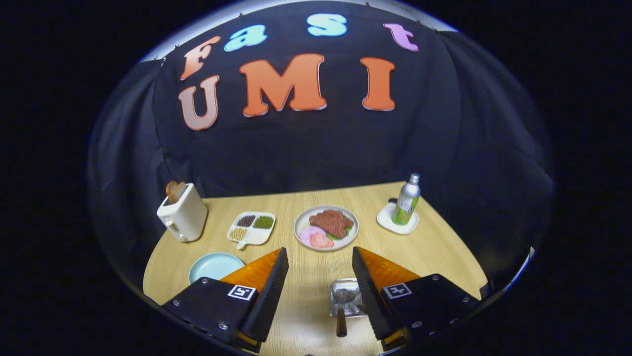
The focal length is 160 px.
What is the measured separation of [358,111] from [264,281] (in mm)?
691

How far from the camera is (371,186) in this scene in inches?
30.64

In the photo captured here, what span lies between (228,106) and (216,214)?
0.568 m

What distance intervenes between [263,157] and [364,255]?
2.314 ft

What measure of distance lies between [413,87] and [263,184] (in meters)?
0.913

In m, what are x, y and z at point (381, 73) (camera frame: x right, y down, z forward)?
(0.252, -0.530, 0.482)

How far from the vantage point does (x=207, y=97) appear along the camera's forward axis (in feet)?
1.680

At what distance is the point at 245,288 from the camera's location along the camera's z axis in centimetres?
6.4

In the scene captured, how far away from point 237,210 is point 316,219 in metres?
0.381

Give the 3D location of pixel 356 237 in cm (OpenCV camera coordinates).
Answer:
(10.9, 18.8, 47.0)

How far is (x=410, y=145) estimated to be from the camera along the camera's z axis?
681 mm

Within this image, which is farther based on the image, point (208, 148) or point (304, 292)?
point (208, 148)

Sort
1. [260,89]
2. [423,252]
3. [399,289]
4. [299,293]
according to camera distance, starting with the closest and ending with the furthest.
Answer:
[399,289]
[299,293]
[423,252]
[260,89]

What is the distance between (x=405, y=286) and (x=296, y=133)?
687mm

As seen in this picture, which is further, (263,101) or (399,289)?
(263,101)

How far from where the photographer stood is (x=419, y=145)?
672mm

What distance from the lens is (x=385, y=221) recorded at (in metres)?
0.516

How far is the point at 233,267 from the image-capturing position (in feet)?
1.157

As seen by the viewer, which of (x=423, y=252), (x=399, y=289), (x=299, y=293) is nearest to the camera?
(x=399, y=289)

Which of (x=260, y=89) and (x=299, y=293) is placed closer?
(x=299, y=293)

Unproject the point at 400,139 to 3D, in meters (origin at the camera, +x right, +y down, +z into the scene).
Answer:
(0.371, -0.242, 0.663)

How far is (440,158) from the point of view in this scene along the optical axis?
691 mm

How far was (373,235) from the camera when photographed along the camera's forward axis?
0.469 meters
